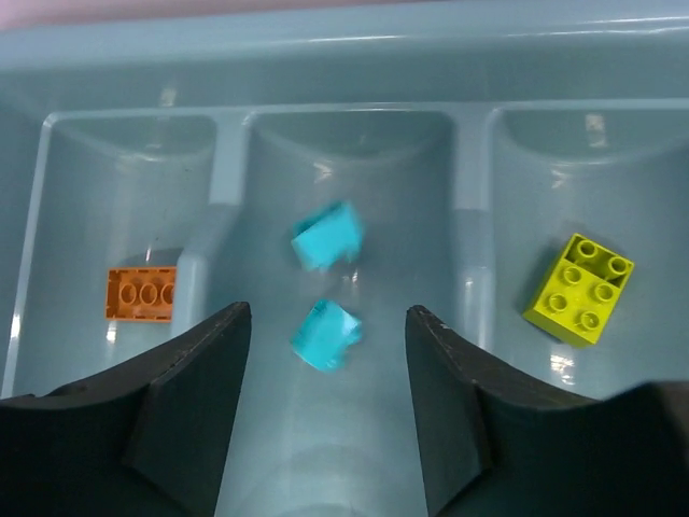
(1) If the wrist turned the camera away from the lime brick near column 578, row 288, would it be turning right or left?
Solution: left
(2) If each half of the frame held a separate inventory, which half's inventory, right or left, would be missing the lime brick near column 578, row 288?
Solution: left
